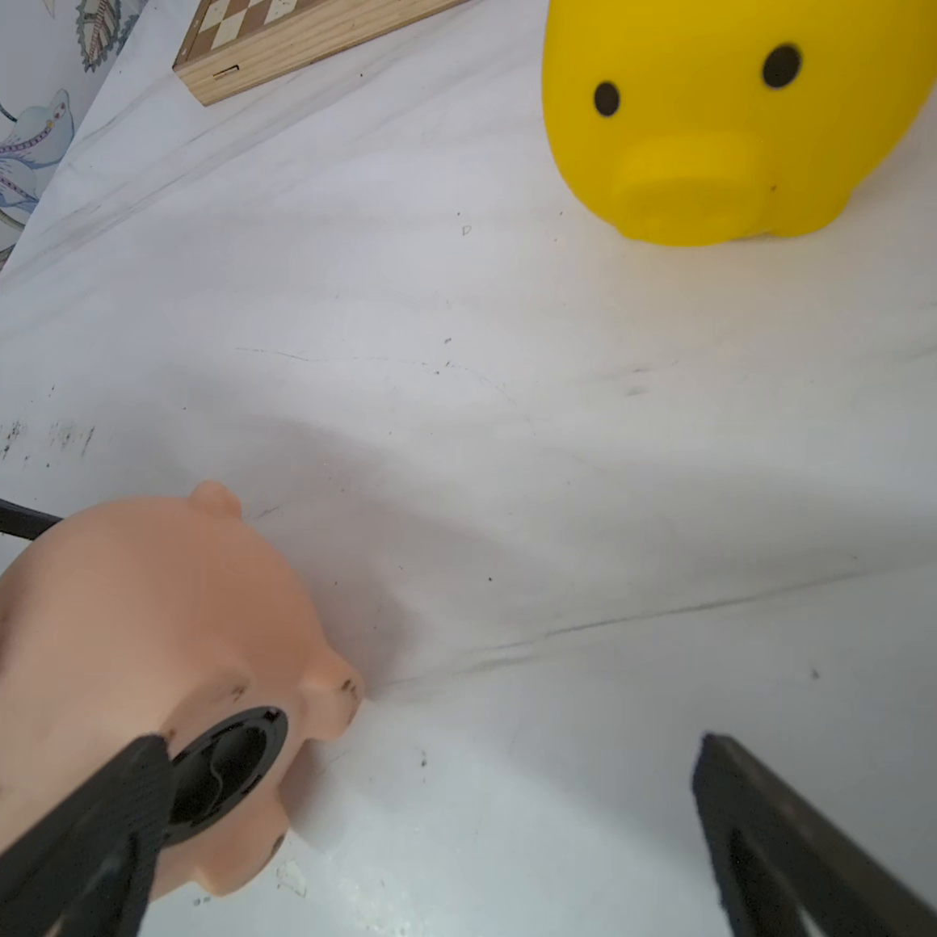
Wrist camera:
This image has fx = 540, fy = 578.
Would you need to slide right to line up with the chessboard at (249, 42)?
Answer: No
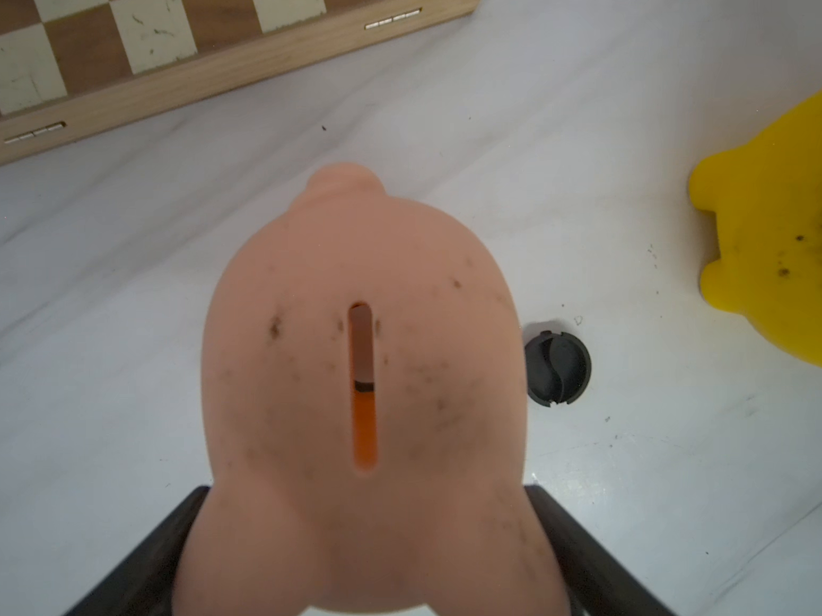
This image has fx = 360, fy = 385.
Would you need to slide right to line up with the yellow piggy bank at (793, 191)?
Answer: Yes
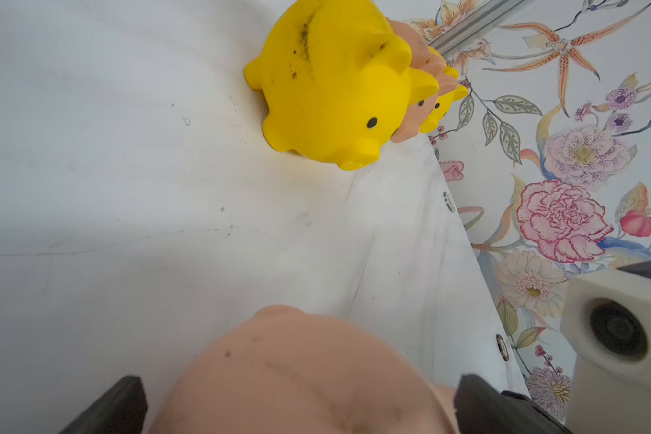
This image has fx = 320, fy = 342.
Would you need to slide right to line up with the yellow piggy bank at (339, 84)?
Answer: Yes
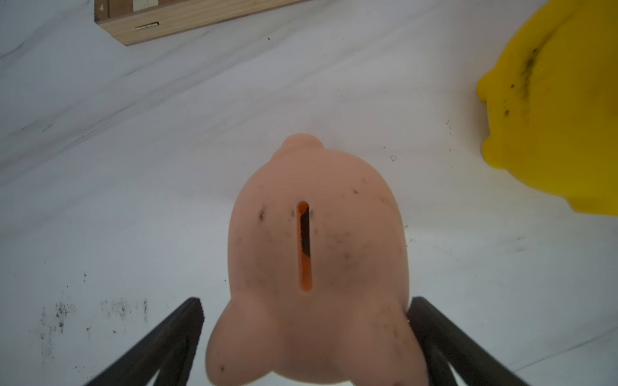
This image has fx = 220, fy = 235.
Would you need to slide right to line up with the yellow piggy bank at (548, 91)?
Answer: Yes
